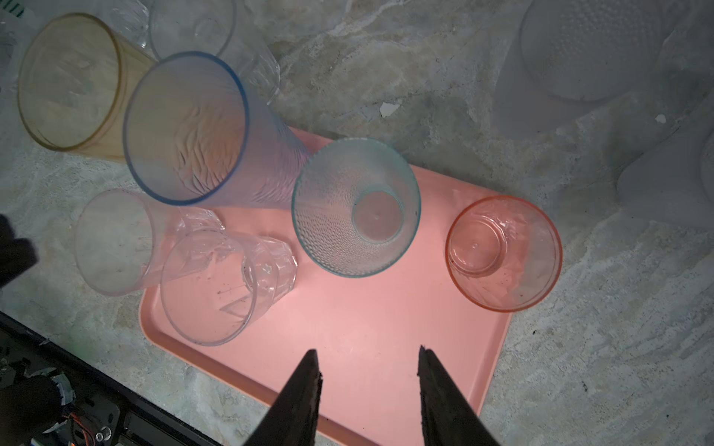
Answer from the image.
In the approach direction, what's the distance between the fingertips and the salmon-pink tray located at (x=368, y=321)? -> 12.7 cm
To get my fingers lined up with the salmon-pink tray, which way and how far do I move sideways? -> right: 0.4 cm
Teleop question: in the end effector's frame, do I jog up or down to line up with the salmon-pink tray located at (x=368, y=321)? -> down
